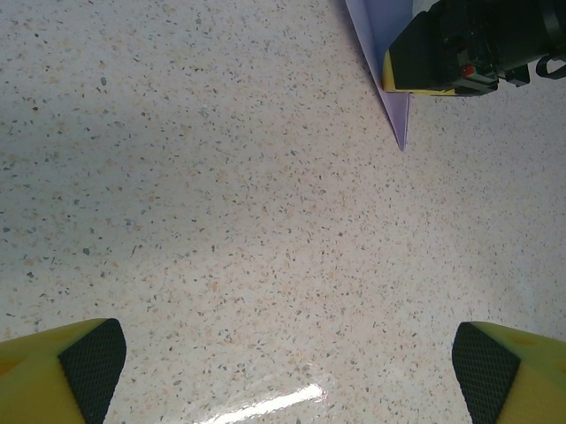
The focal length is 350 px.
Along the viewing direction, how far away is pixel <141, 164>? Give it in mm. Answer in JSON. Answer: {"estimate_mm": 214}
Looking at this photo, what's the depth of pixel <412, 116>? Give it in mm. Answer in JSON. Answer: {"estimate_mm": 341}
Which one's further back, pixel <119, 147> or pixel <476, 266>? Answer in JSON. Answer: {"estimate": "pixel <476, 266>"}
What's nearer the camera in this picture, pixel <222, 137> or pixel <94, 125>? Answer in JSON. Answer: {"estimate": "pixel <94, 125>"}
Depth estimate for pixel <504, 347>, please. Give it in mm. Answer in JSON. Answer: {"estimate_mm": 72}
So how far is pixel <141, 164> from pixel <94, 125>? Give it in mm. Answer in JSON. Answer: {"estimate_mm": 35}
